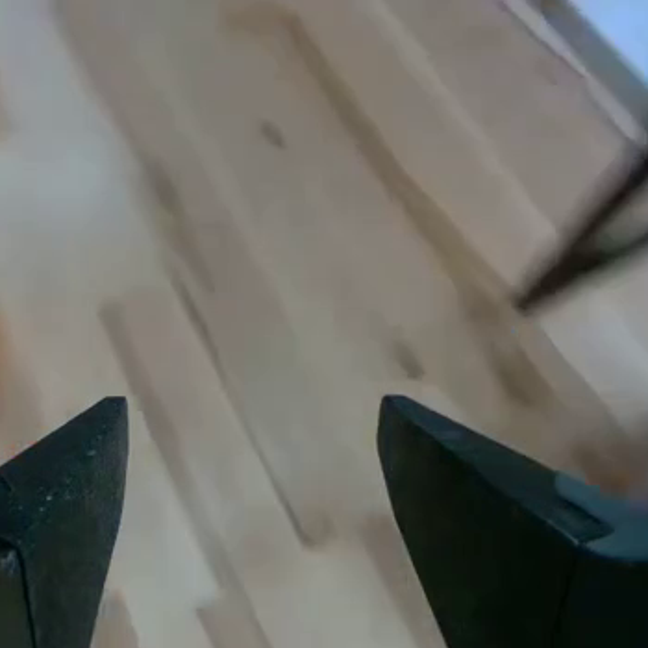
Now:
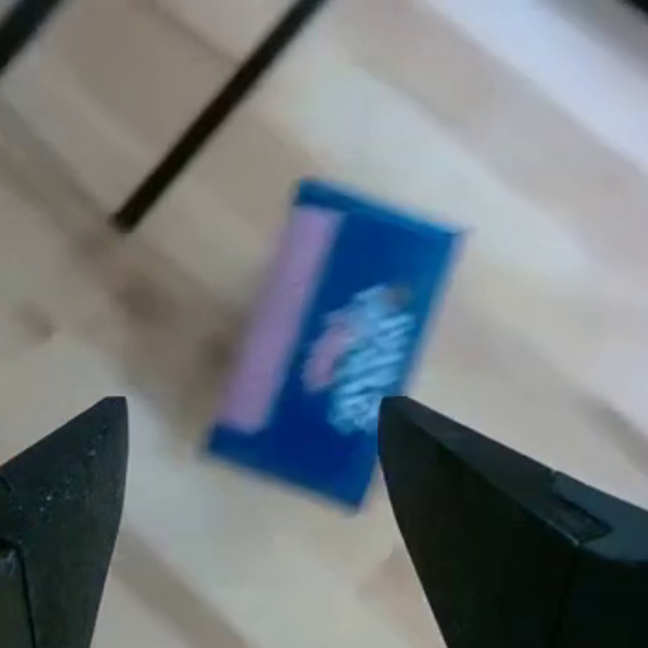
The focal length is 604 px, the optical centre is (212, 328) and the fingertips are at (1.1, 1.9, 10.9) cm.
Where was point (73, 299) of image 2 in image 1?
[449, 351]
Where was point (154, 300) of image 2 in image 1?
[533, 385]
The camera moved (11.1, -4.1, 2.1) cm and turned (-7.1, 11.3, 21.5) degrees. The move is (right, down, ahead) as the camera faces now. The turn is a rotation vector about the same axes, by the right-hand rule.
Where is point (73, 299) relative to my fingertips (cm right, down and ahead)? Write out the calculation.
Match in image 1: (449, 351)
Lens distortion: small
Corrected for the turn = (449, 351) rotated by (7.1, -11.3, -21.5) degrees = (303, 215)
Shift in x = 303 - 73 = 230 px
Pixels from centre = 303 - 212 = 91 px
Depth = (focal length * move right - pixels from centre * move ahead) / shift = (604 * 11.1 - 91 * 2.1) / 230 = (6704.4 - 191.1) / 230 = 6513.3 / 230 = 28.3 cm
Right of the camera = (x - centre x) * depth / focal length = (73 - 212) * 28.3 / 604 = -6.5 cm
Down from the camera = (y - centre y) * depth / focal length = (299 - 328) * 28.3 / 604 = -1.4 cm
From the fingertips = (right, down, depth) - fingertips = (-6.5, -1.4, 28.3) - (1.1, 1.9, 10.9) = (-7.6, -3.3, 17.4) cm
Between the fingers? no
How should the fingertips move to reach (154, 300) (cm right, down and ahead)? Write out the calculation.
Match in image 1: (533, 385)
Lens distortion: small
Corrected for the turn = (533, 385) rotated by (7.1, -11.3, -21.5) degrees = (382, 218)
Shift in x = 382 - 154 = 228 px
Pixels from centre = 382 - 212 = 170 px
Depth = (focal length * move right - pixels from centre * move ahead) / shift = (604 * 11.1 - 170 * 2.1) / 228 = (6704.4 - 357) / 228 = 6347.4 / 228 = 27.8 cm
Right of the camera = (x - centre x) * depth / focal length = (154 - 212) * 27.8 / 604 = -2.7 cm
Down from the camera = (y - centre y) * depth / focal length = (300 - 328) * 27.8 / 604 = -1.3 cm
From the fingertips = (right, down, depth) - fingertips = (-2.7, -1.3, 27.8) - (1.1, 1.9, 10.9) = (-3.8, -3.2, 16.9) cm
Between the fingers? no
